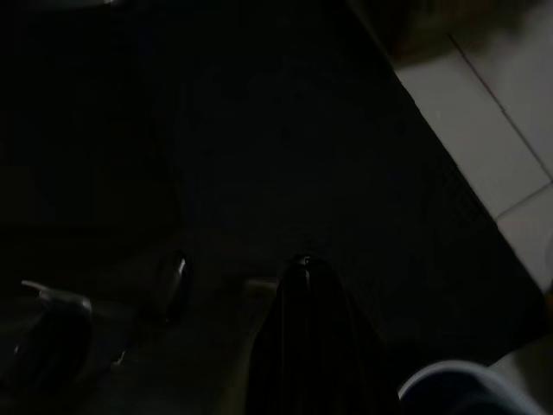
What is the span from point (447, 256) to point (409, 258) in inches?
2.59

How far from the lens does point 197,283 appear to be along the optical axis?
0.601 meters

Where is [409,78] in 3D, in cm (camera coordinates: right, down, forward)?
(25.4, -24.0, 64.1)

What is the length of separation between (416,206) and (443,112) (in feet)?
0.594

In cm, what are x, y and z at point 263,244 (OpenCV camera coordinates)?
(-1.8, 6.7, 61.9)

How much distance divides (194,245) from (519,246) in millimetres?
567

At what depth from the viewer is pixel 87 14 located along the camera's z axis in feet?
2.519

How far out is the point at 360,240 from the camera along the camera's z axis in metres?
0.613

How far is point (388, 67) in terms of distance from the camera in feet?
2.122

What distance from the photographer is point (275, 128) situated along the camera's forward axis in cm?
64.5

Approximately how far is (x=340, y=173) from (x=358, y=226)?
3.92 inches

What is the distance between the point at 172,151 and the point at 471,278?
583 mm

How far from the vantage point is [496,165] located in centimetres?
60.9

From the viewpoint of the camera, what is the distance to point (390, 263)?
605 millimetres

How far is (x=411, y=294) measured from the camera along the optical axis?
0.596m

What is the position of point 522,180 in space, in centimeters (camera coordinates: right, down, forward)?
(43.7, -4.7, 60.1)

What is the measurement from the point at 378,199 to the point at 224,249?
0.291 meters

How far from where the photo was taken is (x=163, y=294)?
0.595 metres
